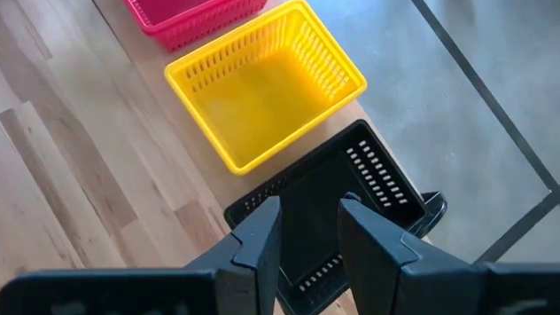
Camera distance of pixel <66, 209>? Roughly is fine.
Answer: 40 centimeters.
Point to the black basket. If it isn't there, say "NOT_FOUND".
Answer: <315, 204>
